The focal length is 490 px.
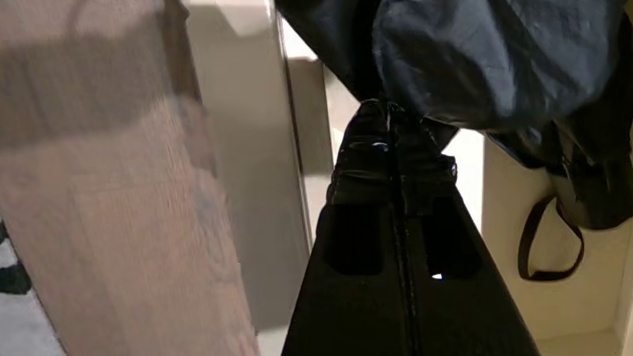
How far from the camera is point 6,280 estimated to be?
61.1cm

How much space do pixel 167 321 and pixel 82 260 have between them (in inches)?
5.48

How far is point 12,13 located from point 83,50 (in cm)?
7.0

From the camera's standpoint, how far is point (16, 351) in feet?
2.158

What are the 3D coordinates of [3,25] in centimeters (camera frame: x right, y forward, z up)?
(-30.8, 48.6, 15.0)

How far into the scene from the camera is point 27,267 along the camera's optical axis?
23.96 inches

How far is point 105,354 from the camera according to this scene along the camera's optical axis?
0.683 m

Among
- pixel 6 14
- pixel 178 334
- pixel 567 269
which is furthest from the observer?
pixel 178 334

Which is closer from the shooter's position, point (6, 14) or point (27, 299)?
point (6, 14)

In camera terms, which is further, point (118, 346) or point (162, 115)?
point (118, 346)

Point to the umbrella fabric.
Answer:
(498,1)

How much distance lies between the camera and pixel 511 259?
291mm

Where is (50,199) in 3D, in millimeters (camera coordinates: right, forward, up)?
(-302, 574, -23)

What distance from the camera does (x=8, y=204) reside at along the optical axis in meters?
0.570

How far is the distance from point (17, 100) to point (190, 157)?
184mm

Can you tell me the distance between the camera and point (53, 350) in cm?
66.5

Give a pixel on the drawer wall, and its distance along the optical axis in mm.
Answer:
[566,306], 310 mm

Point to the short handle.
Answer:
(600, 192)

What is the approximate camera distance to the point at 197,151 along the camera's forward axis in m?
0.569

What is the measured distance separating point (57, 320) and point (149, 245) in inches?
6.30
